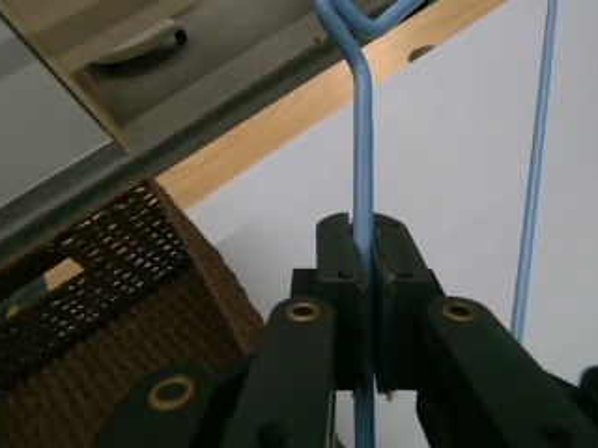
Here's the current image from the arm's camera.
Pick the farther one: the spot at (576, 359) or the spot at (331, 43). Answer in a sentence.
I think the spot at (331, 43).

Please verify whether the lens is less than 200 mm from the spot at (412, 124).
no

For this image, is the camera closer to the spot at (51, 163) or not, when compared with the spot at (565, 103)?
no

